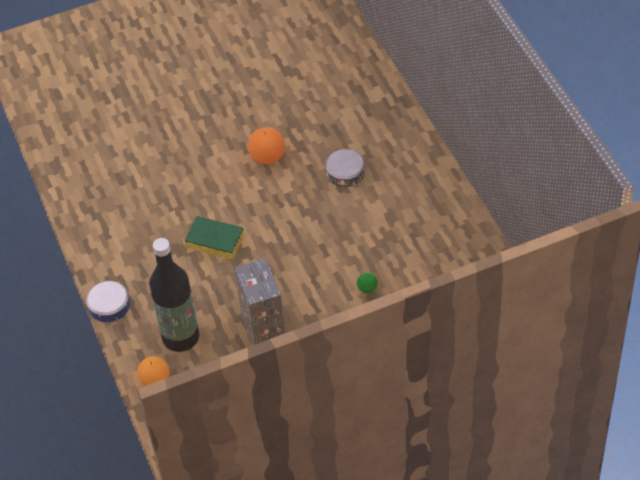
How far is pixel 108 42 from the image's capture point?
12.116ft

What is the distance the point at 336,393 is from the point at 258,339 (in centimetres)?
49.5

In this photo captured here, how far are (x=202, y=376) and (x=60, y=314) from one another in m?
1.95

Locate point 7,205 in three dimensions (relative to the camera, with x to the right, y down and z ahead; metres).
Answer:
(-0.904, -0.100, 4.562)

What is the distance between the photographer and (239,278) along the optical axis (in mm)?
3045

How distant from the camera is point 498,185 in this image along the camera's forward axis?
10.514ft

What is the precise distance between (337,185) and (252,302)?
0.47 meters

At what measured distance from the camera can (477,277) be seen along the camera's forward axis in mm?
2545

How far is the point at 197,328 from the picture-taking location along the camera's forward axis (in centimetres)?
313.7

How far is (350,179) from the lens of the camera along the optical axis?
336.0cm

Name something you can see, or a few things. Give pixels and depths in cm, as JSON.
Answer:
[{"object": "bottle", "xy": [173, 301], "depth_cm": 300.9}, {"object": "ball", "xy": [367, 282], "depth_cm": 317.6}]

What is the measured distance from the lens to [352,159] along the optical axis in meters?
3.38

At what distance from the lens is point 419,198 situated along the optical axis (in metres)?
3.35

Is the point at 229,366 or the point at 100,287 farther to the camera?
the point at 100,287

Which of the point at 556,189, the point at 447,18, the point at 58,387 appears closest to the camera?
the point at 556,189

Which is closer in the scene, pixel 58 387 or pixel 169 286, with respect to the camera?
pixel 169 286

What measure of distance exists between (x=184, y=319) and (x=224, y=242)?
0.26 meters

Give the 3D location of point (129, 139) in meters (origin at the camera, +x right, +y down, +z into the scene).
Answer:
(-0.423, -0.223, 3.501)
